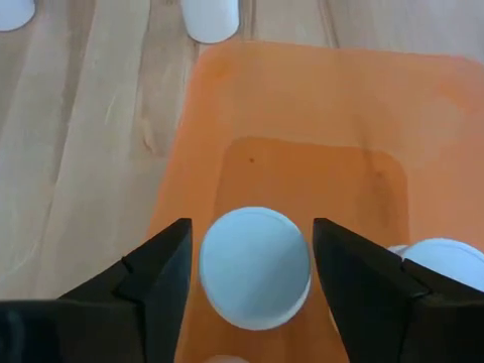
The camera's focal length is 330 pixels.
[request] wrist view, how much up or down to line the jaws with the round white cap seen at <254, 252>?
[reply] Down: 0.1 in.
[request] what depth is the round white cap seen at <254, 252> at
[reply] 4.1 in.
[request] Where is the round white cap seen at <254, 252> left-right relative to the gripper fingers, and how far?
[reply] Left: 0.1 in.
